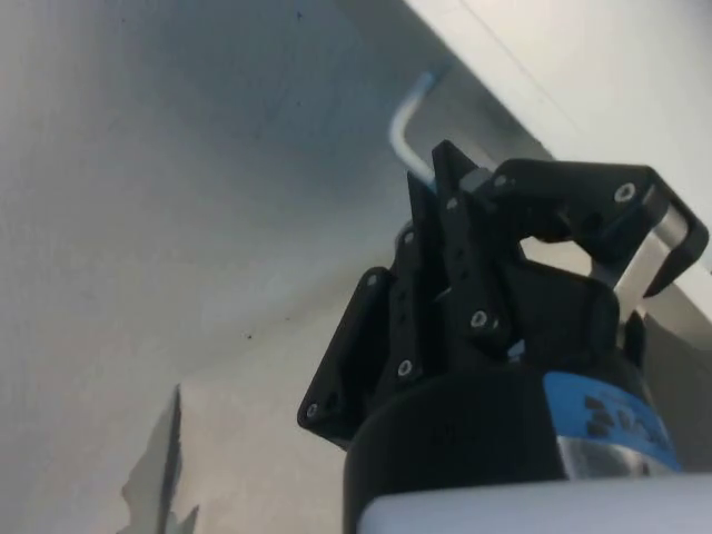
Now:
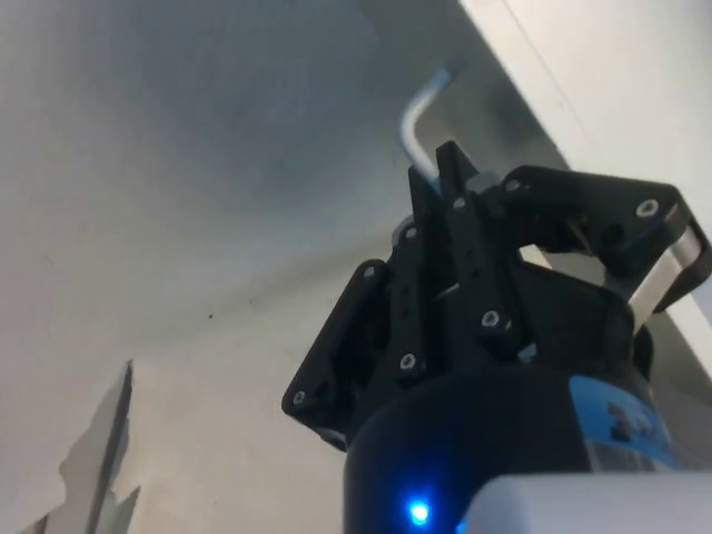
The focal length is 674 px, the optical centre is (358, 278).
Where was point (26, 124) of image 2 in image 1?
[52, 172]
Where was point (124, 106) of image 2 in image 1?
[142, 145]
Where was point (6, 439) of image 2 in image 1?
[69, 469]
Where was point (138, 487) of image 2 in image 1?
[197, 506]
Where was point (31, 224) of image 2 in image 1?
[69, 266]
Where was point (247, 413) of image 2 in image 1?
[295, 428]
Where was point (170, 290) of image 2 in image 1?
[207, 316]
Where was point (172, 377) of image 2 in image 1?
[219, 399]
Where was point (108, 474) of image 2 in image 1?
[168, 495]
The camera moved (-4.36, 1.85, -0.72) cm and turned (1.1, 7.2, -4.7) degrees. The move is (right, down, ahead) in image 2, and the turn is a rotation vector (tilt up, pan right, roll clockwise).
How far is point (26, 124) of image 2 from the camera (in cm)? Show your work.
Match in image 1: (52, 172)
Lens distortion: small
Corrected for the turn = (52, 172) rotated by (-1.1, -7.2, 4.7) degrees = (-45, 149)
Shift in x = -45 − 26 = -71 px
Pixels from centre = -45 − 358 = -403 px
Depth = (focal length × move right − pixels from centre × move ahead) / shift = (674 × (-4.36) − (-403) × (-0.72)) / (-71) = (-2938.64 − 290.16) / (-71) = -3228.8 / (-71) = 45.5 cm
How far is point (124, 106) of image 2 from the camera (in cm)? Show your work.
Match in image 1: (142, 145)
Lens distortion: small
Corrected for the turn = (142, 145) rotated by (-1.1, -7.2, 4.7) degrees = (57, 131)
Shift in x = 57 − 124 = -67 px
Pixels from centre = 57 − 358 = -301 px
Depth = (focal length × move right − pixels from centre × move ahead) / shift = (674 × (-4.36) − (-301) × (-0.72)) / (-67) = (-2938.64 − 216.72) / (-67) = -3155.36 / (-67) = 47.1 cm
